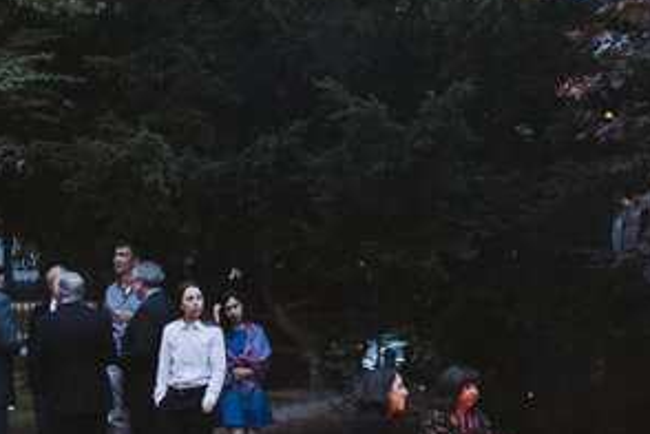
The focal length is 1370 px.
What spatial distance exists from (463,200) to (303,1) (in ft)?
9.02

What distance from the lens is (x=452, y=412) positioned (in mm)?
8937

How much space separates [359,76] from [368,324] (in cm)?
405

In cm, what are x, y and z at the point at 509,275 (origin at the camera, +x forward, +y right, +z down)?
(1292, 170, 55)

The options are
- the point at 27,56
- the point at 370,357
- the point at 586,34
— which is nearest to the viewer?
the point at 586,34

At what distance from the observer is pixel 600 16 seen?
1204cm

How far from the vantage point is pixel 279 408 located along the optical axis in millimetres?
19387

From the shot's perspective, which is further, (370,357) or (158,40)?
(370,357)

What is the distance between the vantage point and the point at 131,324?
11.3 m

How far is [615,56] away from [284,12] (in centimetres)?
337

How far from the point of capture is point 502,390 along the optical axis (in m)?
13.7

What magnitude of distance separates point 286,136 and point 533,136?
241 cm

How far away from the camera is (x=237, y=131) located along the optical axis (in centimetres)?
1316

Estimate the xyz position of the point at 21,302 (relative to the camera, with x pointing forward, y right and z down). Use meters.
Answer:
(25.79, -5.82, 1.63)

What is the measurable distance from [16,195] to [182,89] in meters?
2.88

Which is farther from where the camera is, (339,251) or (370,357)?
(370,357)

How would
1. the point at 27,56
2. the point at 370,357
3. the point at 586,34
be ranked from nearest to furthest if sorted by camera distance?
the point at 586,34 < the point at 27,56 < the point at 370,357

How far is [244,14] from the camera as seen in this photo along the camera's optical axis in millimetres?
12446

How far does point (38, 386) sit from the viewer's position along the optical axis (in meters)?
10.9

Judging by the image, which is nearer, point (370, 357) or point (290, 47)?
point (290, 47)

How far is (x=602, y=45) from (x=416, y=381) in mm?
5783

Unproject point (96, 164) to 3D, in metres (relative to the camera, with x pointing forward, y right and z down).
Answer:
(11.78, -1.98, -0.45)

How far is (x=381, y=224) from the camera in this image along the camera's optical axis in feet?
39.3
